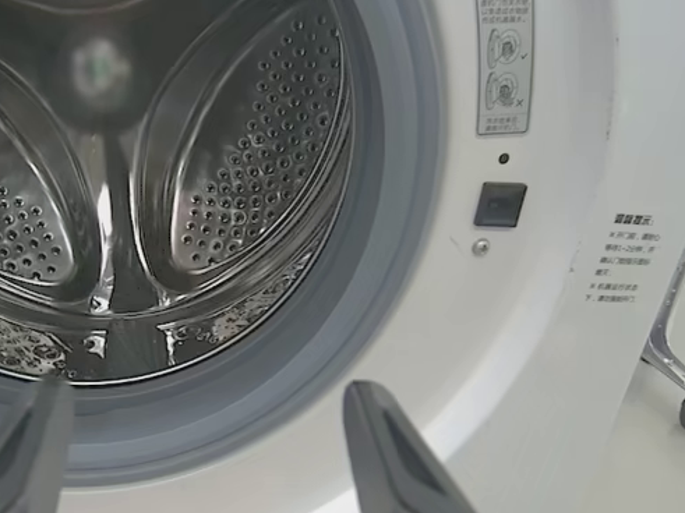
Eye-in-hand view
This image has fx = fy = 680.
**Question:** the depth at the spot at (463, 357)?
**Answer:** 0.35 m

**Question:** what is distance of the spot at (456, 187) to the camera
**Answer:** 0.32 m

**Question:** Any idea how far the spot at (631, 183) is from the spot at (528, 102)?
**Answer:** 0.06 m

